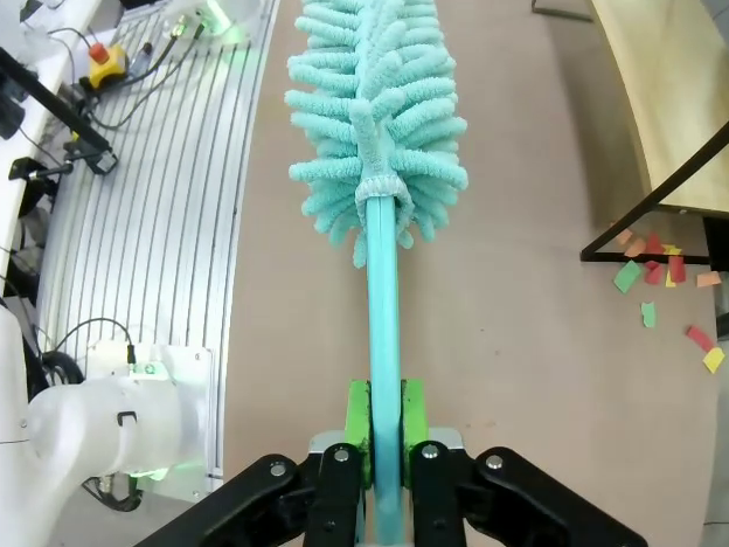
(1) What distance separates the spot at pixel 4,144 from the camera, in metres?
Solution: 0.670 meters or so.
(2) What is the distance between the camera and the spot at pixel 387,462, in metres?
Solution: 0.122 meters from the camera.
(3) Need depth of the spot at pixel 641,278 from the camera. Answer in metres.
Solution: Close to 0.398 meters.
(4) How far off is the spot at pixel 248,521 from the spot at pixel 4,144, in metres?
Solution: I'd say 1.032 meters.
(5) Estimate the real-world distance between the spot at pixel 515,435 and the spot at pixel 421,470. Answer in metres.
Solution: 0.346 meters or so.
